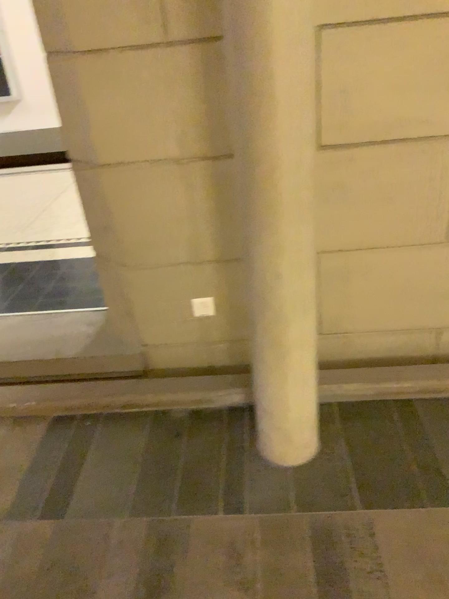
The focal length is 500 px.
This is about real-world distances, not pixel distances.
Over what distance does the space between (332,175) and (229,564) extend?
4.35ft

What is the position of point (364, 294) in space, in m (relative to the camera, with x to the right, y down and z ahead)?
(0.58, 0.01, 2.05)

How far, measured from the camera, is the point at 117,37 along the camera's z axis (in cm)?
162

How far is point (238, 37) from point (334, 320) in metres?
1.29

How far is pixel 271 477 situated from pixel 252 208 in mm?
918

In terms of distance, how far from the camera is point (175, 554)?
147cm

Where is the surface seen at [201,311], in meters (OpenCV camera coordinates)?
(-0.10, 0.08, 2.13)

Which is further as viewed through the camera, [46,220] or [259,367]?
[46,220]

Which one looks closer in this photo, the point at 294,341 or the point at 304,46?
the point at 304,46

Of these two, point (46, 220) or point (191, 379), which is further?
point (46, 220)

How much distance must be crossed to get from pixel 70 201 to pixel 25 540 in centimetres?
353

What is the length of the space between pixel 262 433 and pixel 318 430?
22cm

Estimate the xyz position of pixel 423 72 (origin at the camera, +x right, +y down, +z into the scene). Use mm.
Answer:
(652, -719, 1624)

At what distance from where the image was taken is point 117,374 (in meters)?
2.27

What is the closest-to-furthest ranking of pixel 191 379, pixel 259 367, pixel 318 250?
1. pixel 259 367
2. pixel 318 250
3. pixel 191 379

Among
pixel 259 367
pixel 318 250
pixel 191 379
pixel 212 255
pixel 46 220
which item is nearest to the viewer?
pixel 259 367

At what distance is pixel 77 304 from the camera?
2980 mm

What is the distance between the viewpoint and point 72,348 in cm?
232

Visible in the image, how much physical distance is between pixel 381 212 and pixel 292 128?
2.67 ft

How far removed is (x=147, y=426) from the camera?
1.97 metres

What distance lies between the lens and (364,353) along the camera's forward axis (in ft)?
7.12

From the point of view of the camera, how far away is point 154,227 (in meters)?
1.95

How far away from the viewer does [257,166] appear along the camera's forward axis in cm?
126
